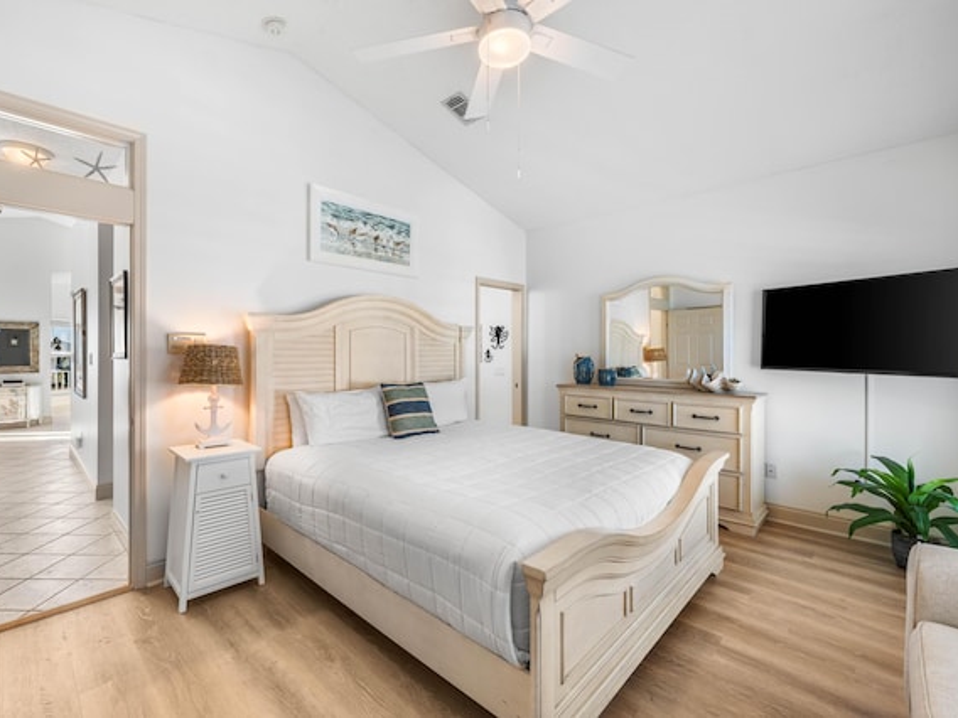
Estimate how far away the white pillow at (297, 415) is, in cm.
301.0
